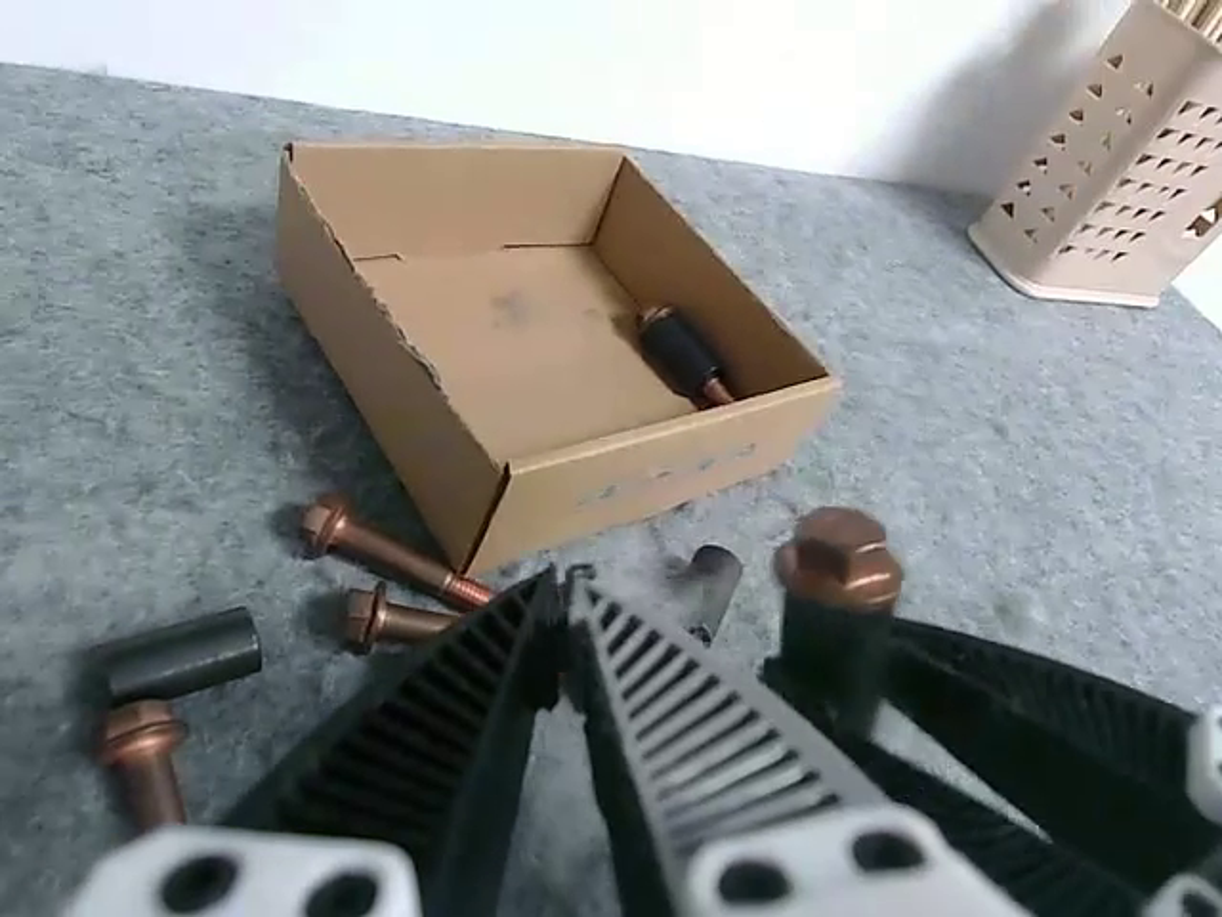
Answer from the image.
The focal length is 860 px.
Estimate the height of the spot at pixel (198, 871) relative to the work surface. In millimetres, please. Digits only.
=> 140
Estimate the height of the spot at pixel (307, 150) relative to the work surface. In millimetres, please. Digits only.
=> 55
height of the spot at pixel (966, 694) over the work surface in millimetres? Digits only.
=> 114
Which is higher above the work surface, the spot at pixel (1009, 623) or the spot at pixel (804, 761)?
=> spot at pixel (804, 761)
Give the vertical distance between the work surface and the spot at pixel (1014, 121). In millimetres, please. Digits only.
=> 54
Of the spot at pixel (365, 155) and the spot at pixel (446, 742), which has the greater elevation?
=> spot at pixel (446, 742)
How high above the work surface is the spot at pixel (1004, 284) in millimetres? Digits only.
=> 0
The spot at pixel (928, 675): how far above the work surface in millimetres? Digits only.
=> 111
